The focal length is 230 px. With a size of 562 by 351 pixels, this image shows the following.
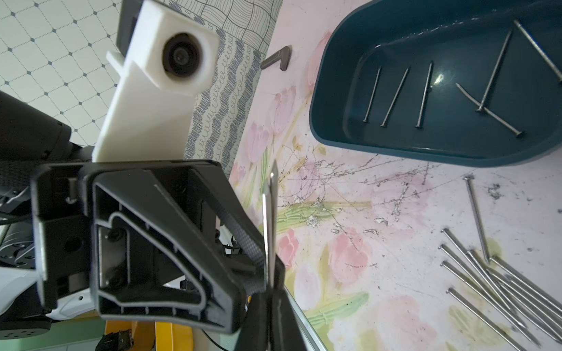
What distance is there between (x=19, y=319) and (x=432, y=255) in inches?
20.78

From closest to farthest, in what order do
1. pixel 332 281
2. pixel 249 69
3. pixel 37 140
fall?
pixel 37 140 → pixel 332 281 → pixel 249 69

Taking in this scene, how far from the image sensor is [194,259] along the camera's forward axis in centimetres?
8.3

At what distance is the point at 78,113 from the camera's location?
479 mm

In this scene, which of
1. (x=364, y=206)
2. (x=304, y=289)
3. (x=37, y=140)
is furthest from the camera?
(x=304, y=289)

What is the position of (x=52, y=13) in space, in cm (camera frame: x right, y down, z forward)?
(-43.7, -28.8, 40.6)

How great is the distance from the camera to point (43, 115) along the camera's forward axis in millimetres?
143

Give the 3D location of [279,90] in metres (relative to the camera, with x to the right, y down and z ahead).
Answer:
(-0.005, -0.183, 0.527)

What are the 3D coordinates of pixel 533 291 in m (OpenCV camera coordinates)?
(0.197, 0.085, 0.195)

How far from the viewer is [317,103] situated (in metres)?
0.335

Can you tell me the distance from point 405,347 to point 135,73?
0.335 m

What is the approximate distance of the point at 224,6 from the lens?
553 mm

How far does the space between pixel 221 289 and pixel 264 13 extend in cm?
69.1

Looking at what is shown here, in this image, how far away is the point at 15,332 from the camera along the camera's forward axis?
0.300m

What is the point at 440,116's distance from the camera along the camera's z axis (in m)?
0.261

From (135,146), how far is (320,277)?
0.319 m

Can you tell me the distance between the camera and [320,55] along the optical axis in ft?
1.427

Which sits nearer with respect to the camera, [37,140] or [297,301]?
[37,140]

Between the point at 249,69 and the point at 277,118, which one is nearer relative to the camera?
the point at 277,118

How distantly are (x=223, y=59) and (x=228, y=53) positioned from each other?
0.018 meters

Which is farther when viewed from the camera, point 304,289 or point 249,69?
point 249,69

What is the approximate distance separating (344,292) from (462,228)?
0.162 meters

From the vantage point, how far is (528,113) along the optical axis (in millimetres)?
209
